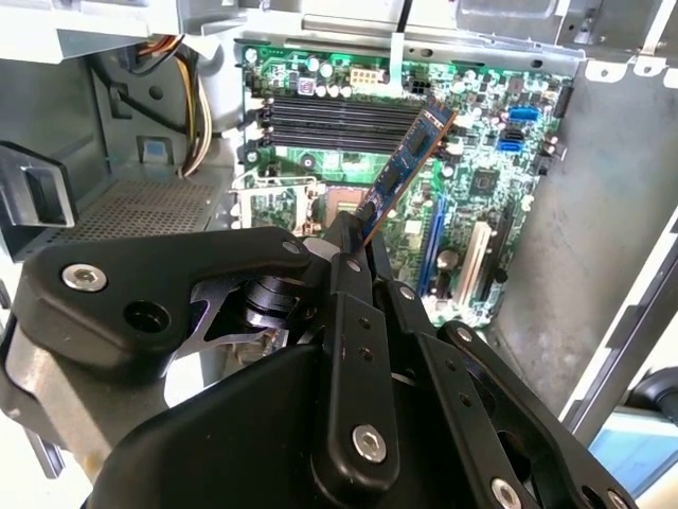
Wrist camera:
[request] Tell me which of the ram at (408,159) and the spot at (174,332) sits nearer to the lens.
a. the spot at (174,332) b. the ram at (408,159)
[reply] a
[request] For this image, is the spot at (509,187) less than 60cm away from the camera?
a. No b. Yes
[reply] b
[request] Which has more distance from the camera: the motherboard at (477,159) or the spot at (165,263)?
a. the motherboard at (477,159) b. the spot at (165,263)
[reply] a
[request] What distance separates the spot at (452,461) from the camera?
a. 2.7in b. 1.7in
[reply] a
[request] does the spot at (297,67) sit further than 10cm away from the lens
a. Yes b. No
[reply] a
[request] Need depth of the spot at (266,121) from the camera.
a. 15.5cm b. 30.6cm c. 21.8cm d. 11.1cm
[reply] b
